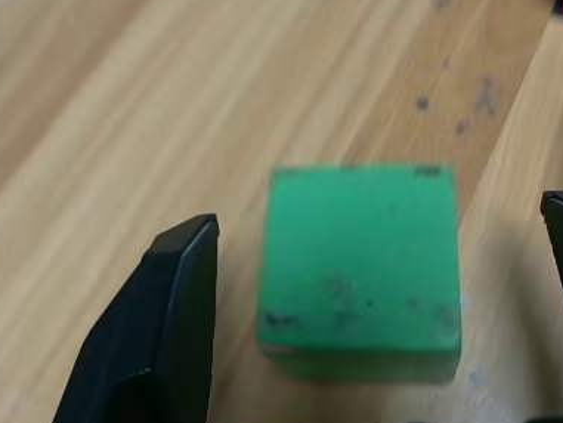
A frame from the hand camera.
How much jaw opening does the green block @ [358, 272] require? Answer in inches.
That'd be about 1.6 inches.
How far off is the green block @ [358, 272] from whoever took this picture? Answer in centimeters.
12.2 centimeters or so.
